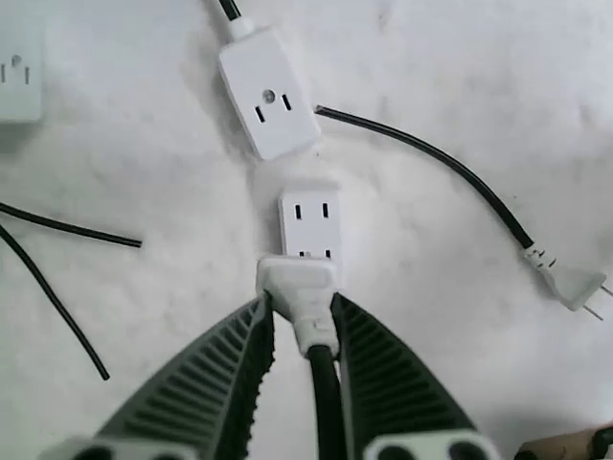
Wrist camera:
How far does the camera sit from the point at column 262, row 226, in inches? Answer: 8 in.
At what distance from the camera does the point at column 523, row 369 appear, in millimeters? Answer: 245 mm.
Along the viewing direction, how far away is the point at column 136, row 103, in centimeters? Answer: 20 cm.
